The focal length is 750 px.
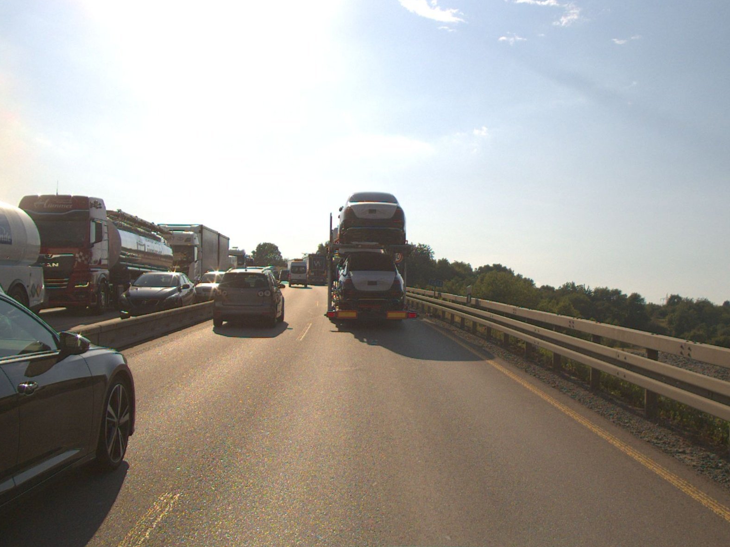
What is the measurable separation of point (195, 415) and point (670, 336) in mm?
5203

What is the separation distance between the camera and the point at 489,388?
34.3ft

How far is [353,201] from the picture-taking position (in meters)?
20.7

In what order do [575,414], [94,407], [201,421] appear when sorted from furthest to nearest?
[575,414]
[201,421]
[94,407]

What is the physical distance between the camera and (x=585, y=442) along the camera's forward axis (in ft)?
22.5

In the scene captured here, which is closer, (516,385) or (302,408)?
(302,408)

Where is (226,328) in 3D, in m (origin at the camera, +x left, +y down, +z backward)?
(3.71, 1.40, -20.13)

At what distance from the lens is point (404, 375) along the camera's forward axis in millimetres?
11418

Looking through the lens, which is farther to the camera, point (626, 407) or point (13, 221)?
point (13, 221)

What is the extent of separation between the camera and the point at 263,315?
19.9 m

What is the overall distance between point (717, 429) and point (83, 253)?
20.9 meters

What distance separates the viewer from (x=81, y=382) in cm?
484

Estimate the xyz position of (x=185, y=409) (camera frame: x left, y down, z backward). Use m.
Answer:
(2.02, 1.46, -8.44)

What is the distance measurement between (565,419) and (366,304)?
14018mm

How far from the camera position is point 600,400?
9464 millimetres

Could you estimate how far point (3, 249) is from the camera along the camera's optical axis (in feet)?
60.5

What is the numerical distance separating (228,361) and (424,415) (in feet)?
18.8

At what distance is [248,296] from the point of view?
19700 mm

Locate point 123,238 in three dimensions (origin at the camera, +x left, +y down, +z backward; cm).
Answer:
(916, -128, -2859)

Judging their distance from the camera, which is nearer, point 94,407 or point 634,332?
point 94,407

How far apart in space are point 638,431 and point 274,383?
497 cm

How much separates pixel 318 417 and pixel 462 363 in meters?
5.52

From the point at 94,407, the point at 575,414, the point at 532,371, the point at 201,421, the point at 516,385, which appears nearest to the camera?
the point at 94,407
